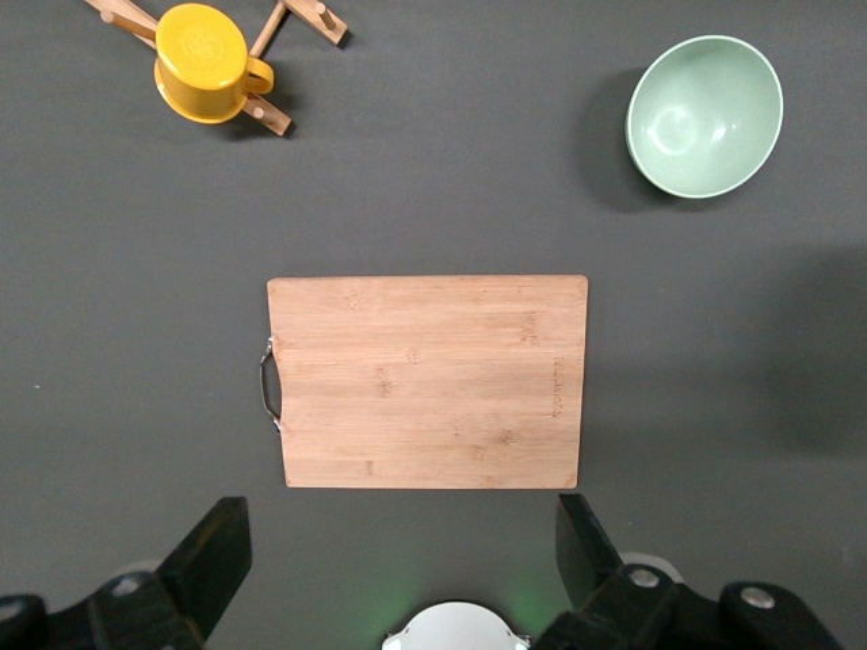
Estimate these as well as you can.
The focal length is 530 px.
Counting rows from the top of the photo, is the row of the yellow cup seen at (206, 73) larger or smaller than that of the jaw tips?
smaller

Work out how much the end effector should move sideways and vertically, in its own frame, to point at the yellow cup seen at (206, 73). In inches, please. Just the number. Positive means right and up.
[-6.8, 9.6]

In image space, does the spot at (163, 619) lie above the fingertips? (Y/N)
N

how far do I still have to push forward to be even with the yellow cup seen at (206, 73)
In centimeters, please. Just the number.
27.0

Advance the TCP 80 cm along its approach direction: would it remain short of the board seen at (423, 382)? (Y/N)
N

